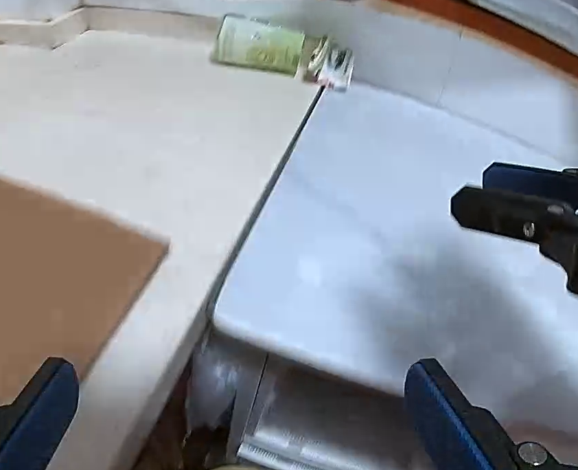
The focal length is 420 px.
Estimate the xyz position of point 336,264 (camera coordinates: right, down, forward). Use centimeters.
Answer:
(3.6, 2.2, 31.2)

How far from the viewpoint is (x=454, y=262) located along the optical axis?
1.097 feet

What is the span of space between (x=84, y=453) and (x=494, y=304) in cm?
30.9

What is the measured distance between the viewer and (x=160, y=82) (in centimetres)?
45.8

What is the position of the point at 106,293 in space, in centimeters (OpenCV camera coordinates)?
(-11.5, 3.7, 24.9)

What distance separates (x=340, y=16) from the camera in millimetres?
474

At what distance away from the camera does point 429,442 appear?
0.311 ft

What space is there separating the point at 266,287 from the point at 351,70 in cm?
33.1

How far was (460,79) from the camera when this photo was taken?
1.575ft

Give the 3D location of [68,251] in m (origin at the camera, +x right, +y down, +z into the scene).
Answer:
(-0.153, 0.011, 0.265)

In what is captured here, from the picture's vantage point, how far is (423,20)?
0.445m

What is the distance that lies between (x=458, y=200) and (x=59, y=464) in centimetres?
23.7

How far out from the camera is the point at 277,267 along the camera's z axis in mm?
303

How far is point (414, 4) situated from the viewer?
0.435m

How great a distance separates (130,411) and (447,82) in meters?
0.499

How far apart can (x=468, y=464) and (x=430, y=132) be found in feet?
1.470

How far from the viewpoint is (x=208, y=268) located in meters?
0.289

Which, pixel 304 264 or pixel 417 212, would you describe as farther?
pixel 417 212

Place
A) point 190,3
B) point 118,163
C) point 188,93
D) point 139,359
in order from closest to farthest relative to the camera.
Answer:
point 139,359 < point 118,163 < point 188,93 < point 190,3

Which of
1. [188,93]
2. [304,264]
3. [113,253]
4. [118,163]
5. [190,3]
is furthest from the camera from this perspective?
[190,3]

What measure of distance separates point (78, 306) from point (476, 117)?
506 mm

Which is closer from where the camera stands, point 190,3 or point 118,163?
point 118,163

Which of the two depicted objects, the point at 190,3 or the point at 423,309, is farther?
the point at 190,3
